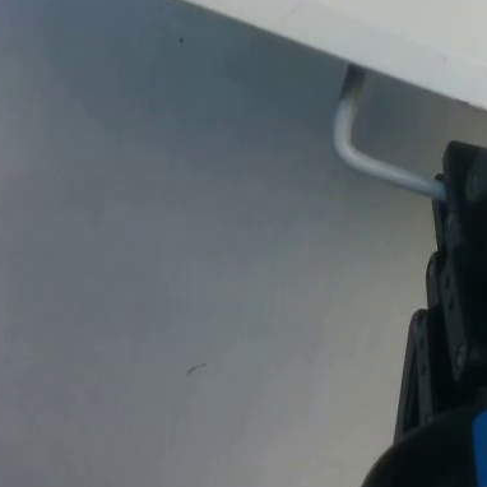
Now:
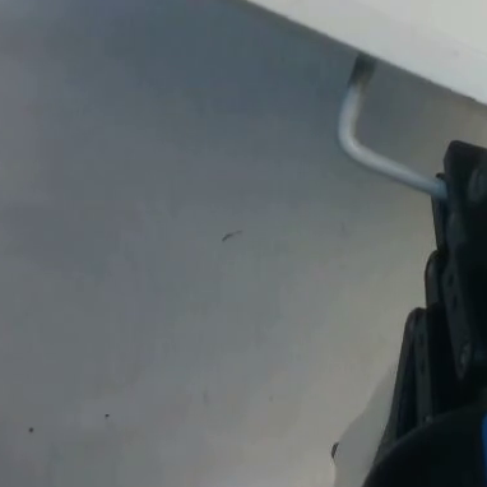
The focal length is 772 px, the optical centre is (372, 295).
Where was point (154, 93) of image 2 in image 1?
[112, 237]
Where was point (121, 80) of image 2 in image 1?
[78, 226]
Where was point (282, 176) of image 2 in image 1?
[243, 308]
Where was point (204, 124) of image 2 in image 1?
[163, 262]
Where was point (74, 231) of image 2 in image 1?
[36, 375]
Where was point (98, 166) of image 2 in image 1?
[58, 310]
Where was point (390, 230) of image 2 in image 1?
[355, 353]
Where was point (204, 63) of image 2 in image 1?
[160, 204]
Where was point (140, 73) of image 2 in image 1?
[97, 218]
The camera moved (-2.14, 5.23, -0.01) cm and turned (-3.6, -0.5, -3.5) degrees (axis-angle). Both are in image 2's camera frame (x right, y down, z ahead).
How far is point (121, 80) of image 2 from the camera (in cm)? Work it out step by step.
In image 1: (78, 226)
Lens distortion: small
Corrected for the turn = (78, 226) rotated by (3.6, 0.5, 3.5) degrees = (90, 159)
Disparity in y = 159 − 80 = 79 px
Pixels from centre = 159 − 295 = -136 px
Depth = (focal length × move down − pixels from centre × move ahead) ÷ disparity = (772 × 5.23 − (-136) × (-0.01)) ÷ 79 = (4037.56 − 1.36) ÷ 79 = 4036.2 ÷ 79 = 51.1 cm
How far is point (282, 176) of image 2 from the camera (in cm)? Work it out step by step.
In image 1: (243, 308)
Lens distortion: small
Corrected for the turn = (243, 308) rotated by (3.6, 0.5, 3.5) degrees = (251, 252)
Disparity in y = 252 − 176 = 76 px
Pixels from centre = 252 − 295 = -43 px
Depth = (focal length × move down − pixels from centre × move ahead) ÷ disparity = (772 × 5.23 − (-43) × (-0.01)) ÷ 76 = (4037.56 − 0.43) ÷ 76 = 4037.13 ÷ 76 = 53.1 cm
